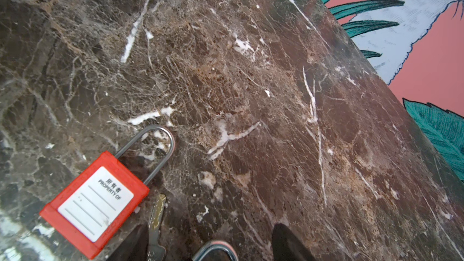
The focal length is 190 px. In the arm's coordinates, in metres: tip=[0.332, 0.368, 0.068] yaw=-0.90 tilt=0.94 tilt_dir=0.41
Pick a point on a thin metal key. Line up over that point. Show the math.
Thin metal key: at (157, 250)
Spot straight below the gripper: (183, 228)
Gap right in the image ≈ -0.018 m
Gap up in the image ≈ -0.014 m
Image right, in the arm's axes = (cos(yaw), sin(yaw)) = (cos(-0.90), sin(-0.90)) = (0.622, -0.783)
Image up, in the arm's axes = (-sin(yaw), cos(yaw)) = (0.783, 0.622)
Move = gap right * image right + gap up * image up = -0.018 * (0.622, -0.783) + (-0.014) * (0.783, 0.622) = (-0.022, 0.005) m
Target = tip + move = (0.332, 0.368) + (-0.022, 0.005) = (0.310, 0.373) m
Distance to move = sqrt((-0.022)^2 + 0.005^2) = 0.023 m
Lined up before the move (within 0.02 m)? 0.023 >= 0.02, so no
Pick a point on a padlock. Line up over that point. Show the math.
Padlock: at (89, 209)
Spot straight below the gripper: (183, 228)
Gap right in the image ≈ -0.061 m
Gap up in the image ≈ 0.010 m
Image right, in the arm's axes = (cos(yaw), sin(yaw)) = (cos(-0.90), sin(-0.90)) = (0.622, -0.783)
Image up, in the arm's axes = (-sin(yaw), cos(yaw)) = (0.783, 0.622)
Move = gap right * image right + gap up * image up = -0.061 * (0.622, -0.783) + 0.010 * (0.783, 0.622) = (-0.030, 0.054) m
Target = tip + move = (0.332, 0.368) + (-0.030, 0.054) = (0.302, 0.422) m
Distance to move = sqrt((-0.030)^2 + 0.054^2) = 0.062 m
Lined up before the move (within 0.02 m)? 0.062 >= 0.02, so no
